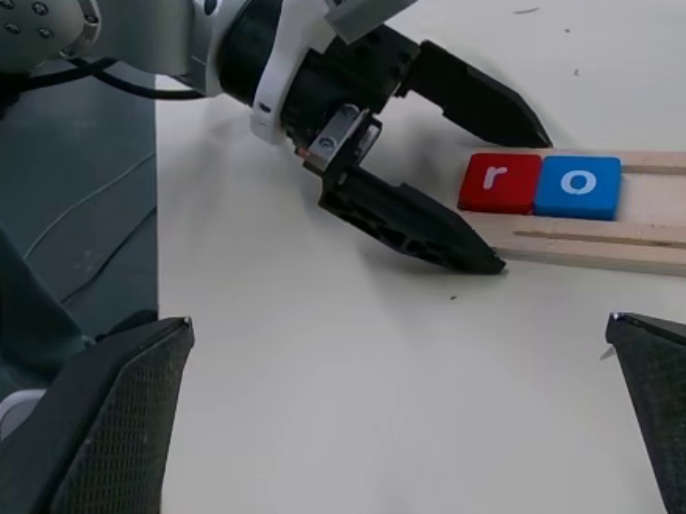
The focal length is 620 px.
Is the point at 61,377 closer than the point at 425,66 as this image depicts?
Yes

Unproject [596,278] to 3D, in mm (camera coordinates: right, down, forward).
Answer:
(98, 9, 239)

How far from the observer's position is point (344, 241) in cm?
28.6

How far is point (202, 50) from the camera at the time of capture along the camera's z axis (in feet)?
0.857

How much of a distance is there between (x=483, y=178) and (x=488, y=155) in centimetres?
1.4

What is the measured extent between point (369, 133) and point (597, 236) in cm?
9.9

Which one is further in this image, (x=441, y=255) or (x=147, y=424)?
(x=441, y=255)

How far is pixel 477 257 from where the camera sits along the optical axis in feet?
0.802

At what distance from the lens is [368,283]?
0.869 feet

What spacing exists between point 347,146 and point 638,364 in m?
0.160

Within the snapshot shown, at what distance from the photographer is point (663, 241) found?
0.236 meters

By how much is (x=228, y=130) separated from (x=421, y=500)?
0.803 feet

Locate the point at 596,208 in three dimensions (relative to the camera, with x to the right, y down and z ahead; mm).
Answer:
(102, -19, 249)

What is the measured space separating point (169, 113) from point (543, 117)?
23.2cm

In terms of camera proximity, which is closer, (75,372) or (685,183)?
(75,372)

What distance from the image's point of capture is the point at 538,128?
27.7 cm

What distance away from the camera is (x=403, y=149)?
31.2 centimetres

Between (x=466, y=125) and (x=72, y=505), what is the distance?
0.843 ft

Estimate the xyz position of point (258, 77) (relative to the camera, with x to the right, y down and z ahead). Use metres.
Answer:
(-0.035, -0.075, 0.259)

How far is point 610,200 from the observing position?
9.76 inches

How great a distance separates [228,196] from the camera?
1.075 ft
